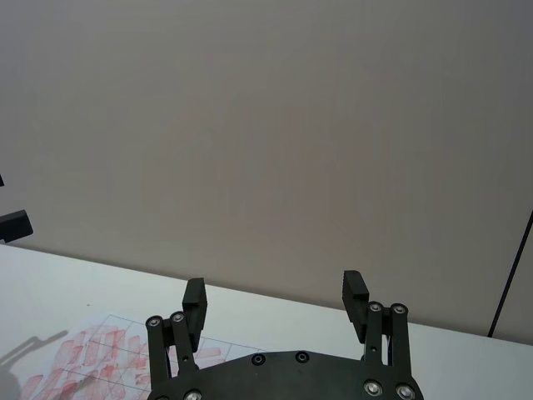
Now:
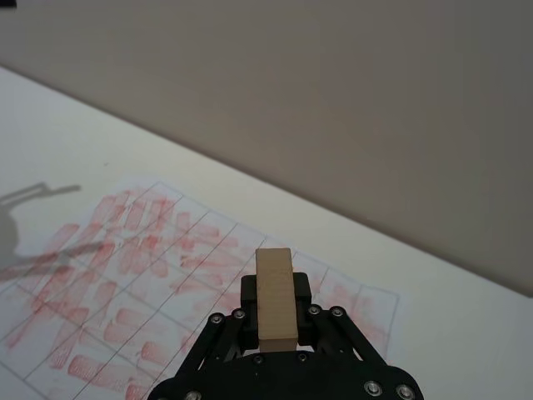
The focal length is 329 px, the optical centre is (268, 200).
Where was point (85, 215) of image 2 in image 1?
[46, 363]
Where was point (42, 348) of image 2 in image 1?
out of view
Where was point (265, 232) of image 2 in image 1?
[204, 335]
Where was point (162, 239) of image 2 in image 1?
[118, 365]
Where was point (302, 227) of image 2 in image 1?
[235, 323]
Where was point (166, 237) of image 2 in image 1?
[121, 363]
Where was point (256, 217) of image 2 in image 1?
hidden
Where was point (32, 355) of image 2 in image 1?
out of view
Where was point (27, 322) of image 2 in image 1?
out of view
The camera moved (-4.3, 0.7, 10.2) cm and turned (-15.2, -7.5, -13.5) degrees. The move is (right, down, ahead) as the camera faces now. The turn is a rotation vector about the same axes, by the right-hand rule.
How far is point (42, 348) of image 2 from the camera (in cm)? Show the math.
In image 1: out of view, so can't triangulate
Depth ≈ 21.8 cm
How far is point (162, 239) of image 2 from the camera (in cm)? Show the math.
In image 1: (118, 365)
Lens distortion: small
Without the rotation = (118, 365) rotated by (15.2, 7.5, 13.5) degrees = (156, 233)
Disparity in x = 156 − 162 = -6 px, too small to triangulate
Depth ≈ 28.8 cm
